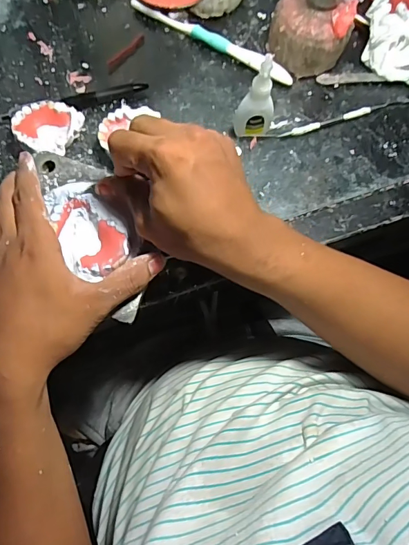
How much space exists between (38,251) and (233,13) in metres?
0.346

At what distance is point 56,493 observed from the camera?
0.303 metres

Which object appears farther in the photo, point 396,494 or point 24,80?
point 24,80

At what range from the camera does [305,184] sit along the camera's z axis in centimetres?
41.2

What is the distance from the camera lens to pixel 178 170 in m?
0.284

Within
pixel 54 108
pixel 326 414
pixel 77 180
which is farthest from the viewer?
pixel 54 108

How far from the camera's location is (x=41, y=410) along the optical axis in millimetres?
291

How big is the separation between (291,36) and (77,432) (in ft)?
1.627

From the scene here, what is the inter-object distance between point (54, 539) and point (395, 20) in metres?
0.543

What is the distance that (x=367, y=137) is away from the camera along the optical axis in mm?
432

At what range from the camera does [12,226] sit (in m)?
0.307

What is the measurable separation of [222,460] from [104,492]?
17.7 centimetres

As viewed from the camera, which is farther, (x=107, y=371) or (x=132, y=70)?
(x=107, y=371)

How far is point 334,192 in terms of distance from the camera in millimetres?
410

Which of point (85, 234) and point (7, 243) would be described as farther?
point (85, 234)

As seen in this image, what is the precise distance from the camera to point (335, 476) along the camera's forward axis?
0.255 m

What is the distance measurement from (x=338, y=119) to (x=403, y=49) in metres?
0.090

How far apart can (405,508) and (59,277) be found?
25.6 centimetres

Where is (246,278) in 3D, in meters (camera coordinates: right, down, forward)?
(0.031, 0.006, 0.315)

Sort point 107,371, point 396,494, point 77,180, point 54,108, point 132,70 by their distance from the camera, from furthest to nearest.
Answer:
1. point 107,371
2. point 132,70
3. point 54,108
4. point 77,180
5. point 396,494

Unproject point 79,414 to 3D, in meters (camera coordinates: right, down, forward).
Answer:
(-0.158, 0.179, 0.502)

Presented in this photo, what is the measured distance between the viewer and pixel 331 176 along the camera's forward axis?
415 millimetres

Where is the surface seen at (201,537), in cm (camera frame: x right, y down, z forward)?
(-0.2, 16.8, 24.7)
